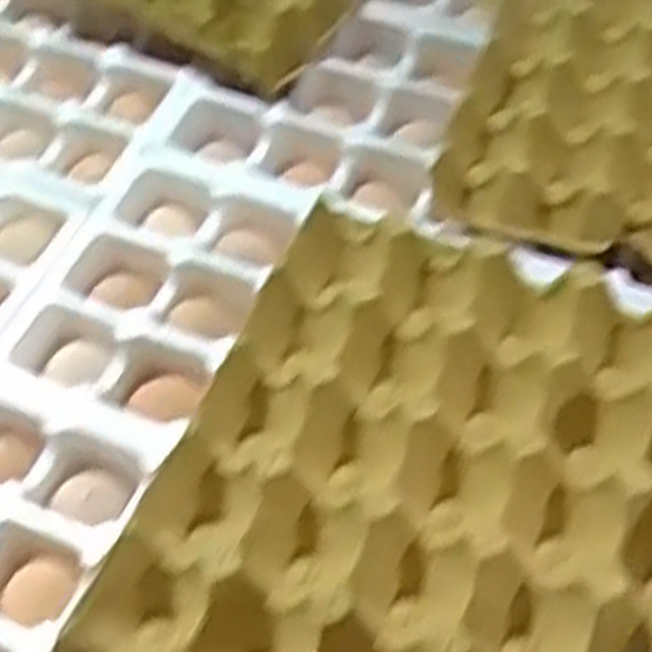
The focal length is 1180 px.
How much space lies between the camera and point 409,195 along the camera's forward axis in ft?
2.587

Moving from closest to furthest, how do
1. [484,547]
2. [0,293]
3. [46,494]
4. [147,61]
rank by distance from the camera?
[484,547] → [46,494] → [0,293] → [147,61]

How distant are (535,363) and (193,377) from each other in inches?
8.60

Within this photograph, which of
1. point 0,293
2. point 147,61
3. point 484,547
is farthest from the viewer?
point 147,61

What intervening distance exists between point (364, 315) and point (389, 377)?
3.7 cm

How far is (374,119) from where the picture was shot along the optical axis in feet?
2.666

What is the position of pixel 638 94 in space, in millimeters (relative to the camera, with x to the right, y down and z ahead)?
(196, -145, 734)

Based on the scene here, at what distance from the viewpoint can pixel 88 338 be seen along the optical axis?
2.286 feet

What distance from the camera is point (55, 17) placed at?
0.901 m

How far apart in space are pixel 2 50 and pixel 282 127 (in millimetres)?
242

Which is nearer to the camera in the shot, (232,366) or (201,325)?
(232,366)

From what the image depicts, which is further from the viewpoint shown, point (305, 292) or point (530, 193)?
point (530, 193)

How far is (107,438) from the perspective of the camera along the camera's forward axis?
62.9 cm

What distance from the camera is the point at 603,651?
0.455 meters

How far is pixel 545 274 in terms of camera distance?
0.691 metres

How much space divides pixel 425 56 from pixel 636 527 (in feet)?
1.532

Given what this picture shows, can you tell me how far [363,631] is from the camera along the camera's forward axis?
1.540 feet

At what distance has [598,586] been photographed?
0.483m

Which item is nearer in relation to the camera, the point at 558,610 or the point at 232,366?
the point at 558,610

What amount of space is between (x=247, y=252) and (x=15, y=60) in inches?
10.58

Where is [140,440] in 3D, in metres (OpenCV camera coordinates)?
(-0.097, 0.060, 0.626)

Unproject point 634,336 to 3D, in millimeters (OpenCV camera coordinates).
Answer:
(151, 5, 577)

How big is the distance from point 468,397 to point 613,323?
8.4 cm
